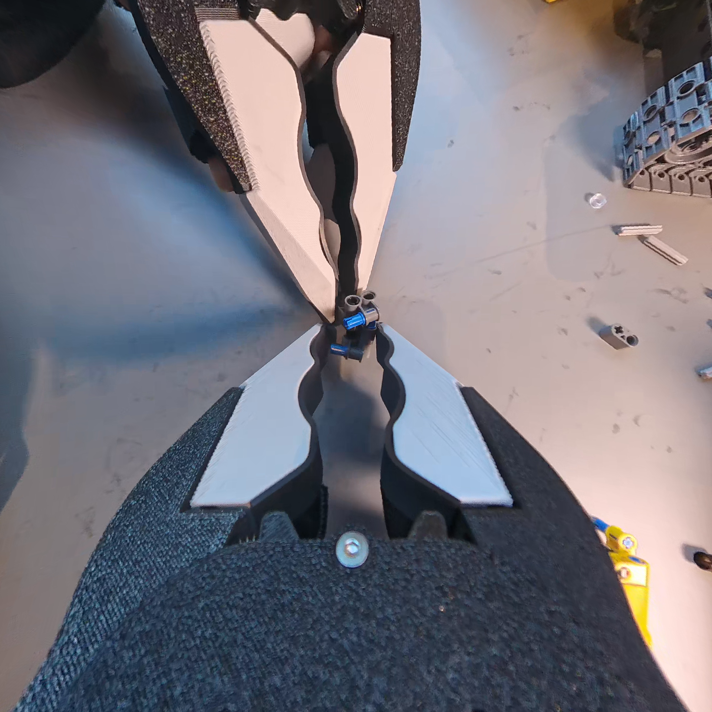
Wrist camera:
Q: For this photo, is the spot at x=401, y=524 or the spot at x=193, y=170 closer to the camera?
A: spot at x=401, y=524
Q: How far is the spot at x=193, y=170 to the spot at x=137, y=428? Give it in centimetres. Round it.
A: 14
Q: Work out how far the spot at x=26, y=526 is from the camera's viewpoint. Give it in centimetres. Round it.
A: 13
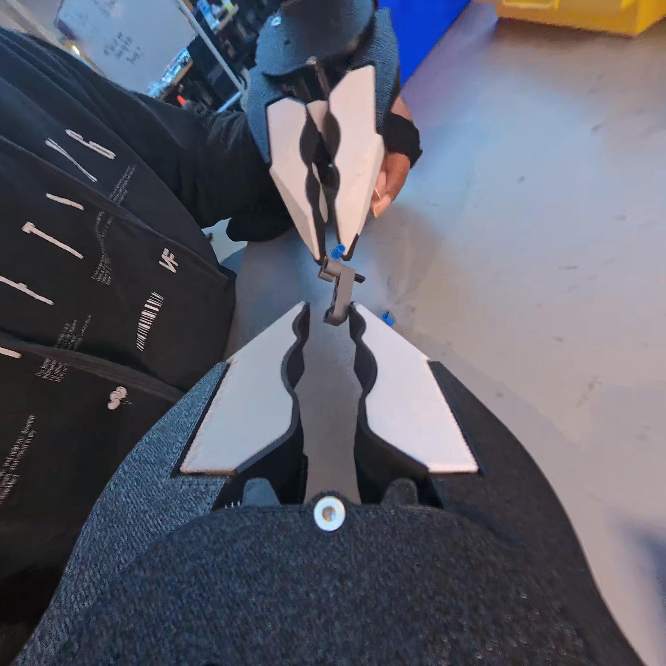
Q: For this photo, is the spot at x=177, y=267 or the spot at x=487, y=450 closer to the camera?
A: spot at x=487, y=450
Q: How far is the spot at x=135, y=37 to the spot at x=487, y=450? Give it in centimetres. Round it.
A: 324
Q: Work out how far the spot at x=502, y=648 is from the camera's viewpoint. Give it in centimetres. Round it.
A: 4
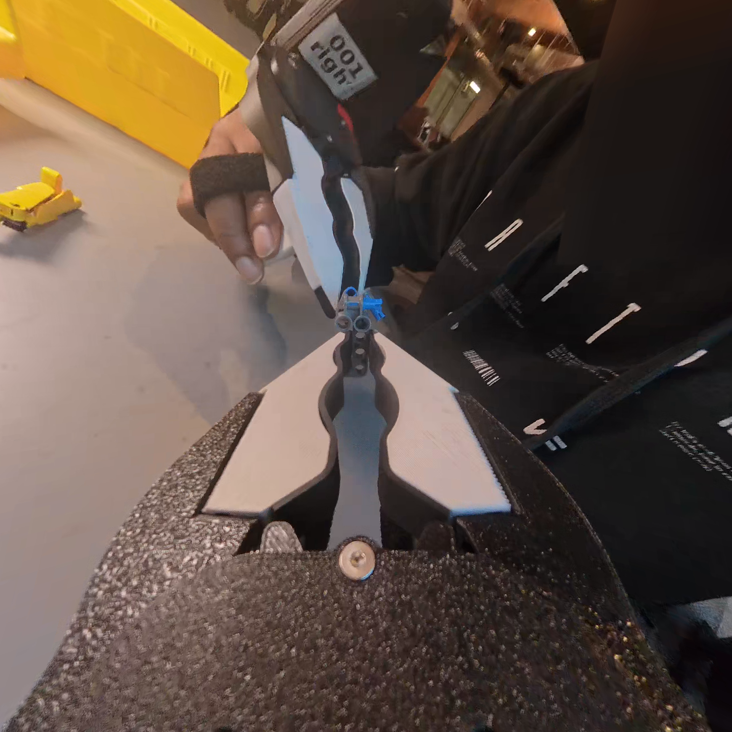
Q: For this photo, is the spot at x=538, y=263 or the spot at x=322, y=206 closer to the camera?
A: spot at x=322, y=206
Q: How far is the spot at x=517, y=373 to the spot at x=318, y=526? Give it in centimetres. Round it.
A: 18
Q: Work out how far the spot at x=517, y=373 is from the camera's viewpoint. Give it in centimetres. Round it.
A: 23
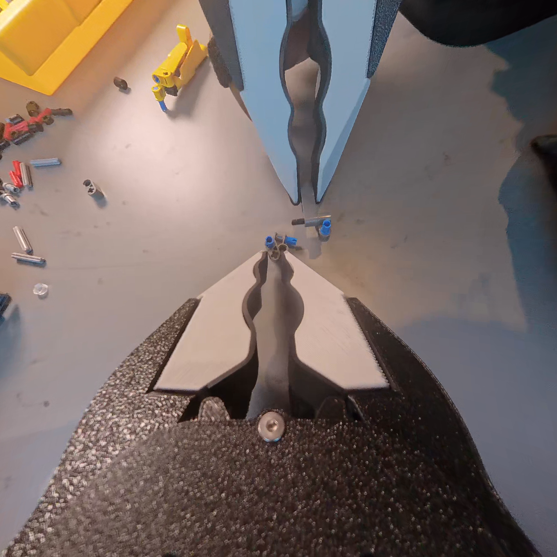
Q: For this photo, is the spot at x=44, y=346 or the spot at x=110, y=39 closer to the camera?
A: spot at x=44, y=346
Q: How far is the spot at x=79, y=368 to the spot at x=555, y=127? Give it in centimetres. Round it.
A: 38
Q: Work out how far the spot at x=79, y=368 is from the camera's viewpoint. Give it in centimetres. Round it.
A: 15
